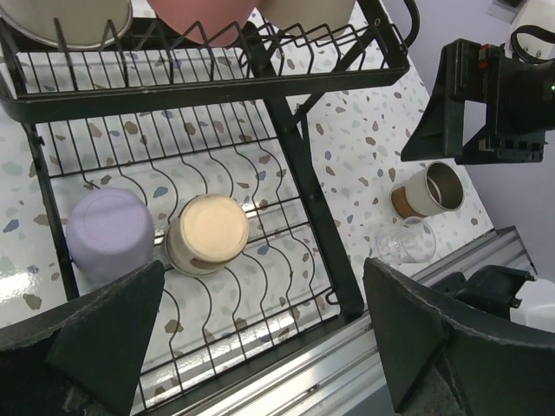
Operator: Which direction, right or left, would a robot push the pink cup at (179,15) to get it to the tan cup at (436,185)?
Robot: Right
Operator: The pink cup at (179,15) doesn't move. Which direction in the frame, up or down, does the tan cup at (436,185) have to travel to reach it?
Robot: Up
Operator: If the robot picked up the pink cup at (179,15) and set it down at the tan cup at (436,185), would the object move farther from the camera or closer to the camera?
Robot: Farther
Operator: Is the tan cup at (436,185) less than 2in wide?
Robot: No
